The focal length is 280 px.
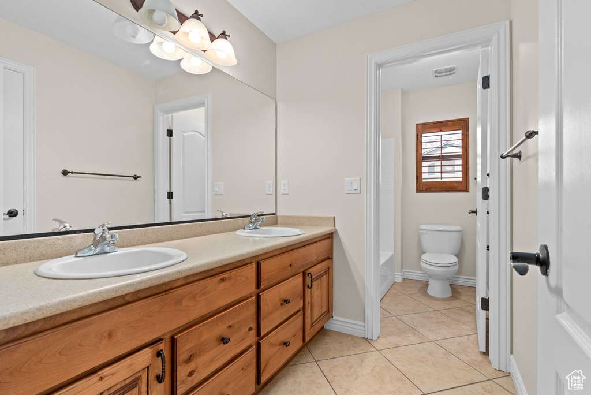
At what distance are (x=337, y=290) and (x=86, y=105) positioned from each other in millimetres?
1904

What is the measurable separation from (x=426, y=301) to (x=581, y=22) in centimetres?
279

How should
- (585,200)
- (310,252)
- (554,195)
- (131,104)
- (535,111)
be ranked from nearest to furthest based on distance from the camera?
1. (585,200)
2. (554,195)
3. (535,111)
4. (131,104)
5. (310,252)

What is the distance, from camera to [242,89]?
2.13 metres

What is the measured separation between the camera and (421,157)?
346 cm

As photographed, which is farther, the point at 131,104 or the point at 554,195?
the point at 131,104

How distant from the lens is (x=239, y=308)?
3.96 feet

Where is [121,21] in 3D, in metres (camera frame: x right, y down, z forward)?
(-0.83, -0.84, 1.34)

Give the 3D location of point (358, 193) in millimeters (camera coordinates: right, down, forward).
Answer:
(457, -32, 2057)

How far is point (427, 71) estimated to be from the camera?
2938mm

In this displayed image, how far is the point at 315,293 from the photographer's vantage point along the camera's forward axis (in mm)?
1880

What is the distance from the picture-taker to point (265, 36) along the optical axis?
232 centimetres

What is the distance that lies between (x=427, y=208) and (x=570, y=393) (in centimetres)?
324

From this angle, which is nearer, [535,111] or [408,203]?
[535,111]

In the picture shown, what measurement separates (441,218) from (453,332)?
5.10ft

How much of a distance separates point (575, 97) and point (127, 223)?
1572 millimetres

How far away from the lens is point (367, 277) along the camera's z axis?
2037 mm

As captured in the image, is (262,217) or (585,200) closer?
(585,200)

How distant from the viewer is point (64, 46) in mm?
1153

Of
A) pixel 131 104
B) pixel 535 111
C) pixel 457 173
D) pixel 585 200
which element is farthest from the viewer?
pixel 457 173

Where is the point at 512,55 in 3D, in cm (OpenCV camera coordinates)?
(123, -80, 159)

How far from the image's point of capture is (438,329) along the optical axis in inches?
84.7

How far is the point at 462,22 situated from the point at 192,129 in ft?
5.93
